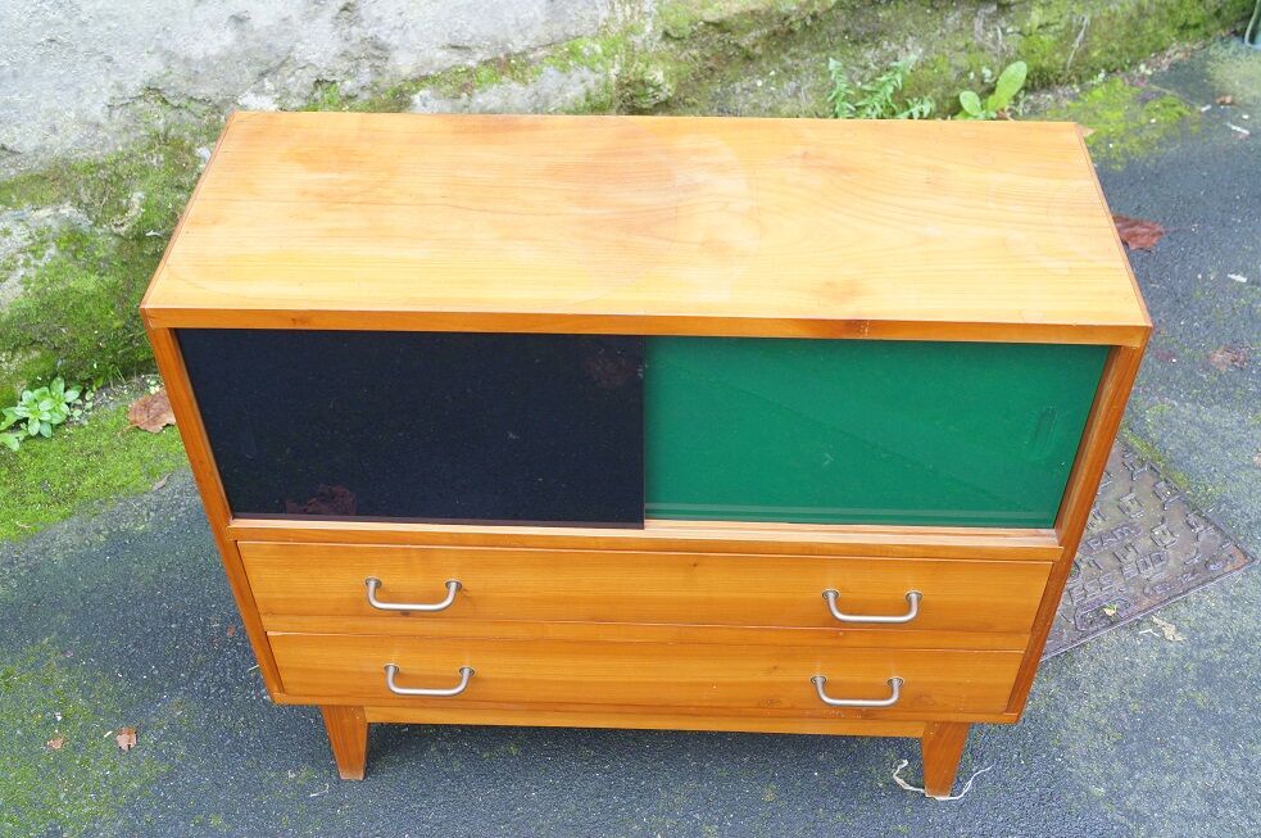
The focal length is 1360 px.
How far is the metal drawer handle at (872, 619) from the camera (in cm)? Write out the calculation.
Endpoints: (825, 606), (921, 608)
Actual size: about 11.1 cm
Size in pixels = sqrt((921 - 825)^2 + (608 - 606)^2) = 96 px
Depth = focal length * actual size / size in pixels = 1360 * 11.1 / 96 = 157.2 cm
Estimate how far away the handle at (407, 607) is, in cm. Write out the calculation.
Endpoints: (365, 594), (457, 598)
Actual size: about 10.9 cm
Size in pixels = sqrt((457 - 365)^2 + (598 - 594)^2) = 92 px
Depth = focal length * actual size / size in pixels = 1360 * 10.9 / 92 = 161.1 cm
